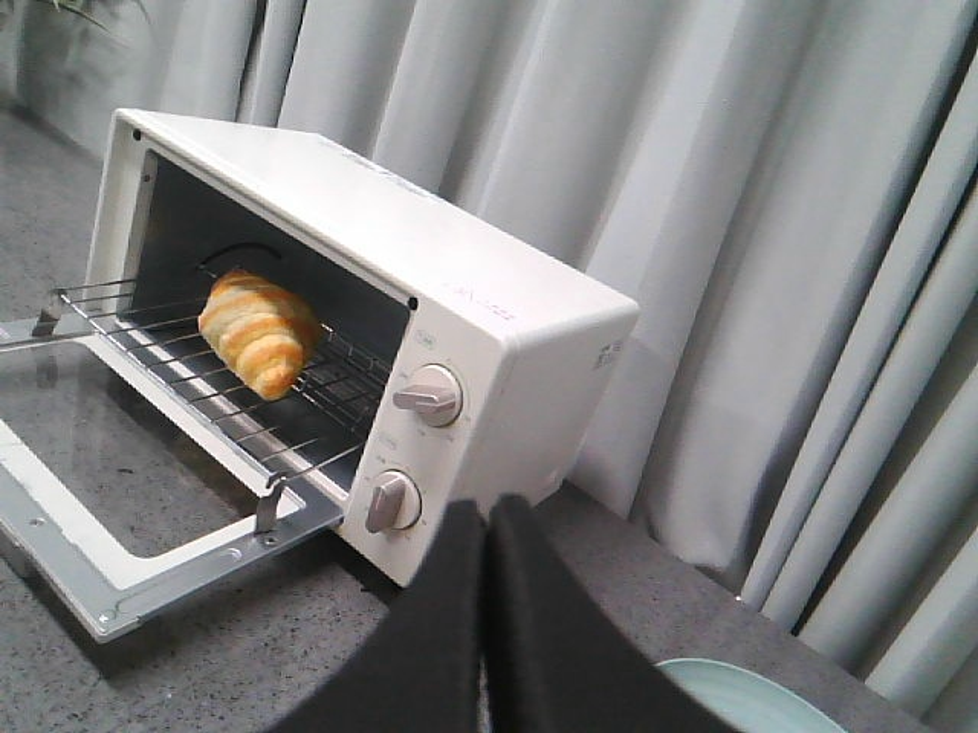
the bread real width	0.08 m
